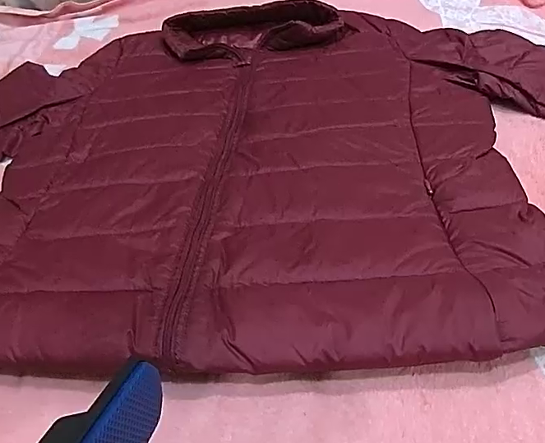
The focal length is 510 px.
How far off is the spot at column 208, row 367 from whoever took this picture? 11.0 in
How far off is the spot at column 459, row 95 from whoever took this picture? 18.7 in
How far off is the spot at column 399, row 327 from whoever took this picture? 10.8 in
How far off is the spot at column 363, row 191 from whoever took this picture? 15.0 in
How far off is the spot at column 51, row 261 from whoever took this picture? 14.3 in
